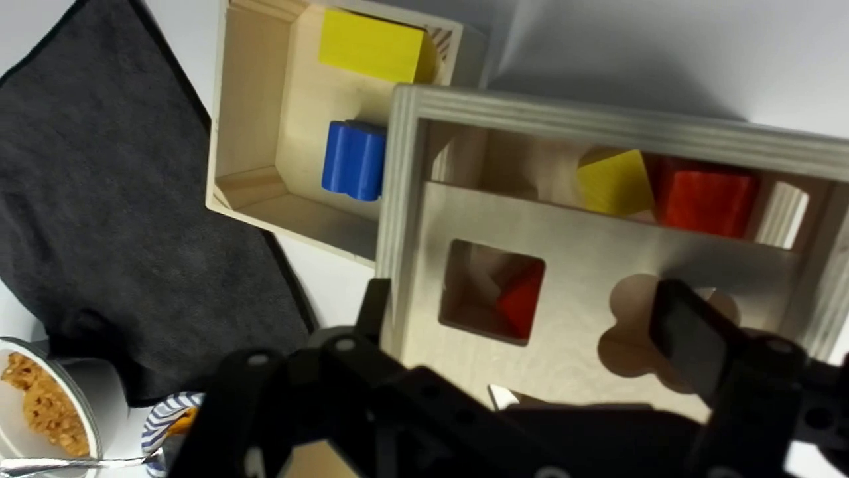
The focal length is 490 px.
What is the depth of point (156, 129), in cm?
36.5
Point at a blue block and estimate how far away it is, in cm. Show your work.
Location: (351, 163)
Opposite edges: (349, 196), (360, 122)
Size in pixels = sqrt((360 - 349)^2 + (196 - 122)^2) = 75 px
Real size: about 4.5 cm
Depth = focal length * real size / size in pixels = 490 * 4.5 / 75 = 29.4 cm
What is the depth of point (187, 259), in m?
0.39
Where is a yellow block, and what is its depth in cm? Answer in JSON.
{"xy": [617, 182], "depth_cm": 23.8}
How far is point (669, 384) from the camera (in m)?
0.17
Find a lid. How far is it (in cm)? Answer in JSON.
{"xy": [570, 278], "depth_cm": 17.4}
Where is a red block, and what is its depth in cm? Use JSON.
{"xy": [709, 199], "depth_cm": 20.1}
